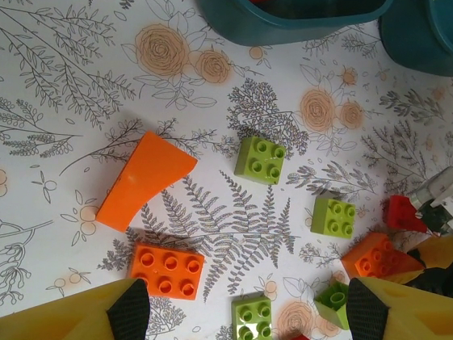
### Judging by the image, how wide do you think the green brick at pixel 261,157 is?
Looks like 3.6 cm.

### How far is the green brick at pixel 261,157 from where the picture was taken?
Its depth is about 24.7 cm.

